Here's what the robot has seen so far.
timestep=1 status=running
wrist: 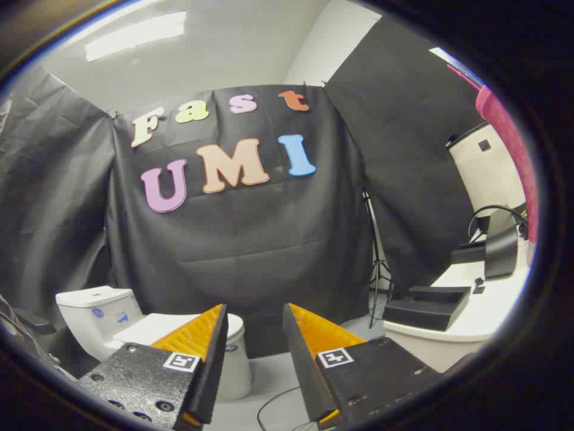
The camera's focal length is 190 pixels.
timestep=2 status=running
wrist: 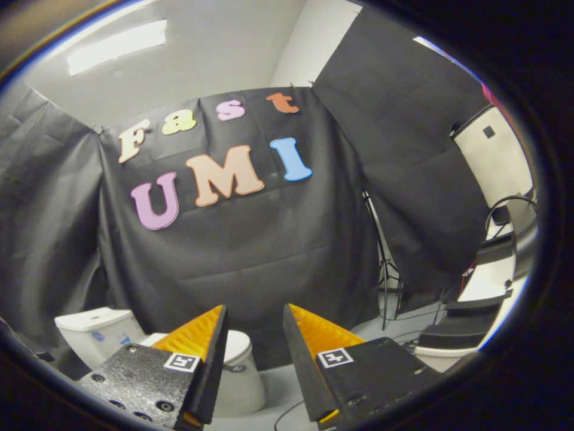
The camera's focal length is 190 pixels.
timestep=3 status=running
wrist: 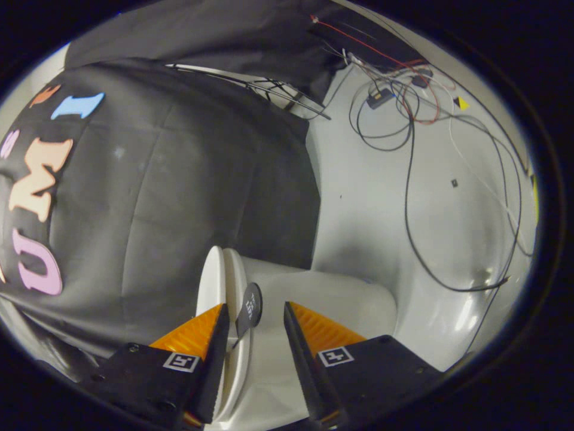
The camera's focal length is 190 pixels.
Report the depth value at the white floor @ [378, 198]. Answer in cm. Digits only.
42.9
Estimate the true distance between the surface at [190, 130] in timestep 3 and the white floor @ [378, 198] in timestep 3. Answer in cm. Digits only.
62.6
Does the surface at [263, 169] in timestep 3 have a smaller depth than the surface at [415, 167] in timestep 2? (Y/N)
Y
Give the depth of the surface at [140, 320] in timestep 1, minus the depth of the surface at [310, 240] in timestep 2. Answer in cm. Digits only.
-43.9
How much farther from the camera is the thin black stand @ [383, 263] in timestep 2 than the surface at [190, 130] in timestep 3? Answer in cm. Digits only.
63.5
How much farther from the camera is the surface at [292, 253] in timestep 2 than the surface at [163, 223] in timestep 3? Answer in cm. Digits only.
40.3
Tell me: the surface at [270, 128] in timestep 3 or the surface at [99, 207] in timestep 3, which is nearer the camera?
surface at [99, 207] in timestep 3
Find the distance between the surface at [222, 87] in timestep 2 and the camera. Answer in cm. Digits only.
175.5
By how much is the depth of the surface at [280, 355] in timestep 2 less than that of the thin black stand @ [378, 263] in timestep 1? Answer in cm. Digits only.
47.5
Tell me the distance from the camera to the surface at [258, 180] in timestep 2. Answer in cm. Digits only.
95.4
